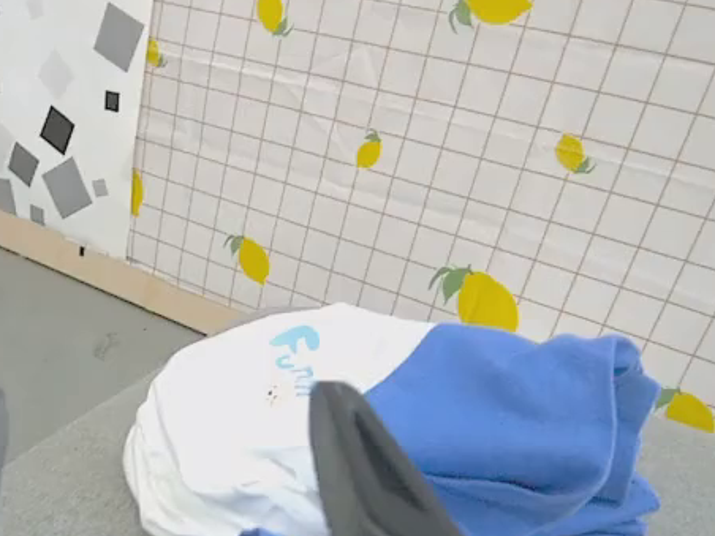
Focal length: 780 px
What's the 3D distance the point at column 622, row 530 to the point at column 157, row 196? 976 mm
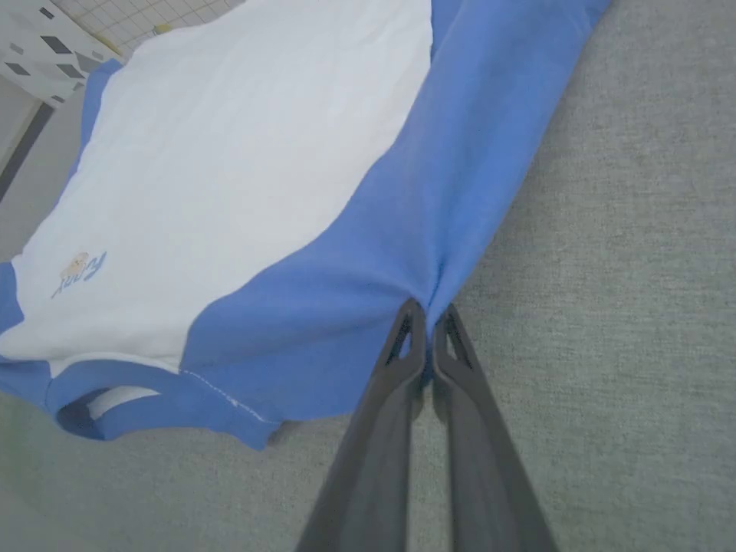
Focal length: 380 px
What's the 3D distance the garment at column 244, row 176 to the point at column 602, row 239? 209 mm
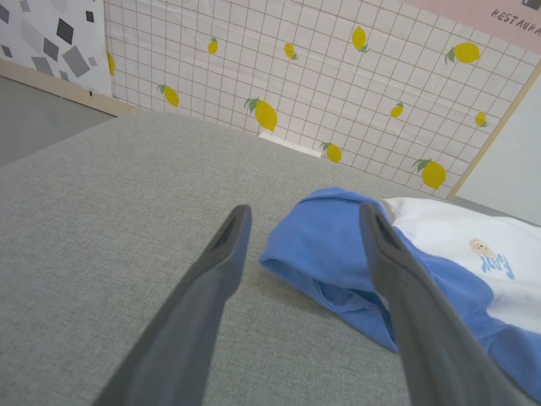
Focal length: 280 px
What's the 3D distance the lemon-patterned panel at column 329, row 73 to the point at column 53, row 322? 820 mm
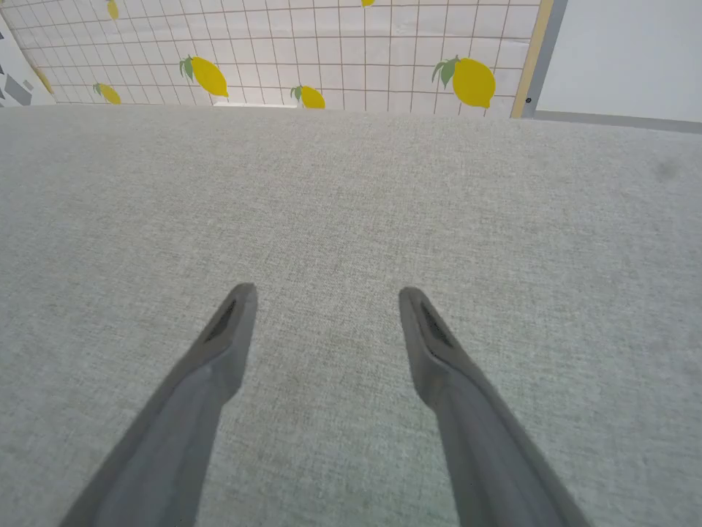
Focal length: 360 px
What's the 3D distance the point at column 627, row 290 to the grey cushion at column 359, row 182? 132 mm
